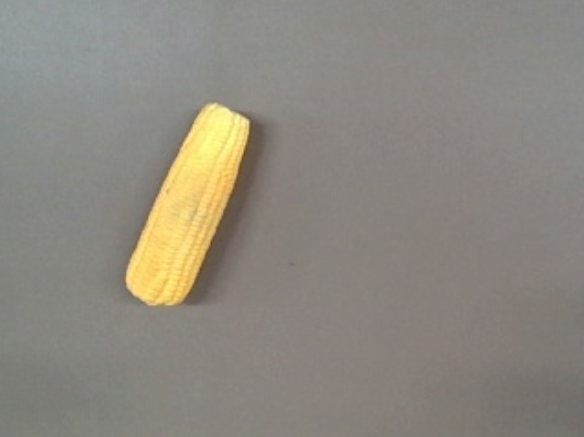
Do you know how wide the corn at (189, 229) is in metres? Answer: Around 0.050 m.
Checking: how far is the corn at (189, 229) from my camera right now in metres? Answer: Around 0.509 m.
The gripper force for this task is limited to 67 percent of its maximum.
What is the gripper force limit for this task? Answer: 67 percent of maximum
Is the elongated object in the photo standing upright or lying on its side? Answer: It is lying on its side.
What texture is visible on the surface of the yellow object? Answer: It is covered in rows of small, raised kernels.
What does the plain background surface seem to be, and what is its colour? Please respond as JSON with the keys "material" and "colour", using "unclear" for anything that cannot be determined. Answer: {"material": "unclear", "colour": "grey"}
